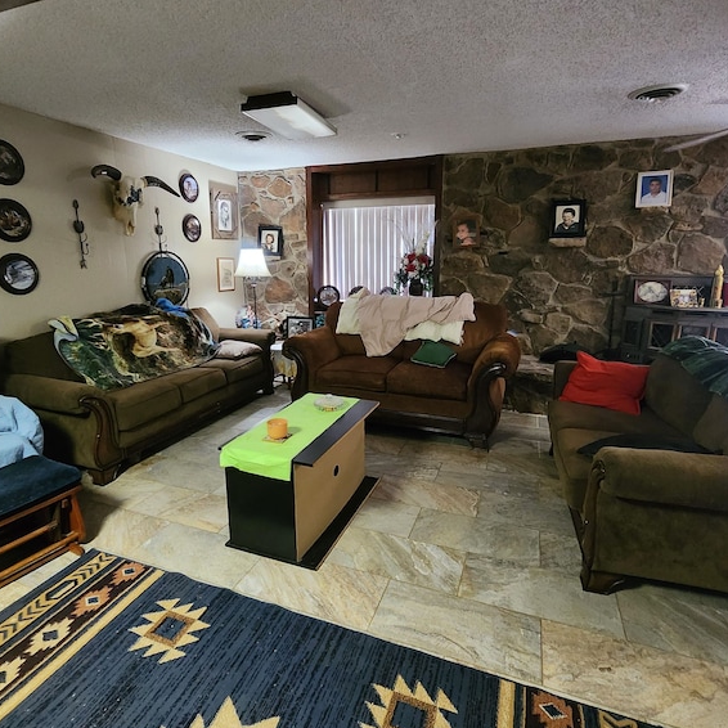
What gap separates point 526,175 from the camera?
4.38 meters

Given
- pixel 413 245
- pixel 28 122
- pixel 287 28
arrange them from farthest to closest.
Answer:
1. pixel 413 245
2. pixel 28 122
3. pixel 287 28

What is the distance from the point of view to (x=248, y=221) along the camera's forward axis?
5507mm

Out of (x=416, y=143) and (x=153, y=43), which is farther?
(x=416, y=143)

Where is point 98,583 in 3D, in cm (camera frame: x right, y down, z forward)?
(-118, 97, 200)

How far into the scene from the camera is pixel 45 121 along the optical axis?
3.21 m

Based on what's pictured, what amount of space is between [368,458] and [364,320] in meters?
1.42

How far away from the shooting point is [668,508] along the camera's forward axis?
182 centimetres

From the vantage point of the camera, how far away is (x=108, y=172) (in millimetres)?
3644

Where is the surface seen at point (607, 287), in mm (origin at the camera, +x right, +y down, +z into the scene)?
(2323, -736, 4335)

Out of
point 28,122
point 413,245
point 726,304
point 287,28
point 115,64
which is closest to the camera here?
point 287,28

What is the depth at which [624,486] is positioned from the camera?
179 centimetres

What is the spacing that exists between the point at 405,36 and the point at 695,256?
11.3 ft

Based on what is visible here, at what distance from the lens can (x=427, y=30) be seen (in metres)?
2.00

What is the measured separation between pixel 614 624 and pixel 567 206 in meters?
3.64

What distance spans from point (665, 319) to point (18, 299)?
5039 millimetres

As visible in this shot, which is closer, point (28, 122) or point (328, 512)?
point (328, 512)

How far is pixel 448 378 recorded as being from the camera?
3.48 m

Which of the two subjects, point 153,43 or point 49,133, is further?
point 49,133

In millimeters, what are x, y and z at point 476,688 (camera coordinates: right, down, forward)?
(374, 1080, 1547)

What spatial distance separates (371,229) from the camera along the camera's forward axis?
17.2 feet

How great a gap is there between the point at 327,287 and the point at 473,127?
246 cm

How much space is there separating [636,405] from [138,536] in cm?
295
